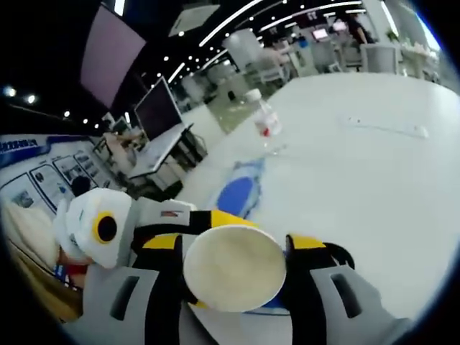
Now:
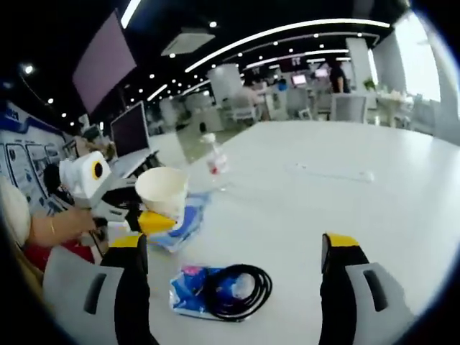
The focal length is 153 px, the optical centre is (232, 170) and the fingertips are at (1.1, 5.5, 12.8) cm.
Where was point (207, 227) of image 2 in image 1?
[267, 199]
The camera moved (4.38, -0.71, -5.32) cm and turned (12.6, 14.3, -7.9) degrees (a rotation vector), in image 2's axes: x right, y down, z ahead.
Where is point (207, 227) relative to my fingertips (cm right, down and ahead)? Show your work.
In image 1: (267, 199)
Lens distortion: too large to triangulate
Estimated depth ~ 34.2 cm
Right of the camera ~ -6.0 cm
Down from the camera ~ 13.7 cm
Offset = (right, down, depth) - fingertips = (-6.0, 13.7, 34.2) - (1.1, 5.5, 12.8) = (-7.1, 8.2, 21.4) cm
Would the fingertips close on that exact spot? no
